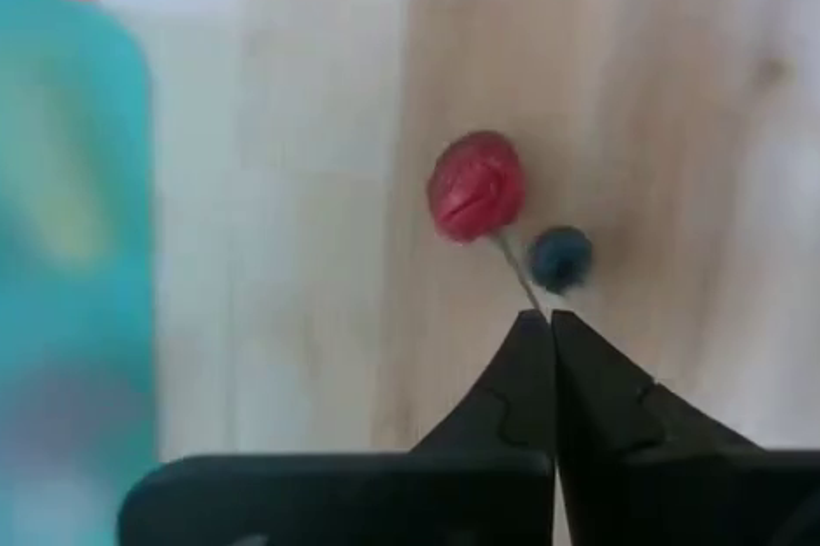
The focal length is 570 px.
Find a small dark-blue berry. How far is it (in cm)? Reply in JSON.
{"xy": [562, 255], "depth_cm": 12.5}
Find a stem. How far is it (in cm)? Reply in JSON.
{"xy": [512, 259], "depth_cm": 13.3}
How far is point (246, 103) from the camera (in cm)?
14.3
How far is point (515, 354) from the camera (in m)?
0.083
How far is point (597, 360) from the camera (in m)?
0.082
